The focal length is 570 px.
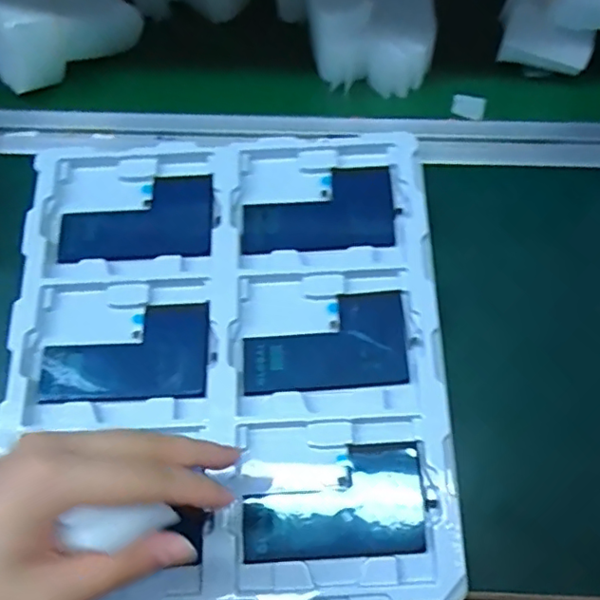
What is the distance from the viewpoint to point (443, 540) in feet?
1.042

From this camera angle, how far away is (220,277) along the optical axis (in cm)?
39.8

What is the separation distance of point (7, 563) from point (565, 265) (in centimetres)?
38.8

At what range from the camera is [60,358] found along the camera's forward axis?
1.280 ft

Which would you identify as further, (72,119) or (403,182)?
(72,119)

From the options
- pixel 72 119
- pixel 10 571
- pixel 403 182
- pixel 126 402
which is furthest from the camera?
pixel 72 119

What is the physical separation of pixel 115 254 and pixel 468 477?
0.312 m

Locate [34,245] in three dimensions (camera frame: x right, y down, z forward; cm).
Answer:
(-18.6, -3.7, 41.9)

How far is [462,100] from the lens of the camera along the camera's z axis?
451 millimetres

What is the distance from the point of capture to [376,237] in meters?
0.404

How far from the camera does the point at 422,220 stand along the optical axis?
0.403 metres

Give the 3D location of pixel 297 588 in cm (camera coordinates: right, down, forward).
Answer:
(-0.2, 16.7, 31.8)

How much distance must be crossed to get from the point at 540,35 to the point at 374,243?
19.6cm

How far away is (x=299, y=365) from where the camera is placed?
371 millimetres

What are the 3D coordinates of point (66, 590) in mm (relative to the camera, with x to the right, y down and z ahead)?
(-94, 117, 227)

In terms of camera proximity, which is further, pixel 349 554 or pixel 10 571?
pixel 349 554

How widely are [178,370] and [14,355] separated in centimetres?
10.8

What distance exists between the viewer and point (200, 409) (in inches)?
14.38

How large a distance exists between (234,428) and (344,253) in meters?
0.141

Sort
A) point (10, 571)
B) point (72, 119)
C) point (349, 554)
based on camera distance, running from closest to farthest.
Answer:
point (10, 571) < point (349, 554) < point (72, 119)

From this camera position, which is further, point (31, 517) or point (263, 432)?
point (263, 432)

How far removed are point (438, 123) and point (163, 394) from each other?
286 millimetres

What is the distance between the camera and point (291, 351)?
0.376 meters
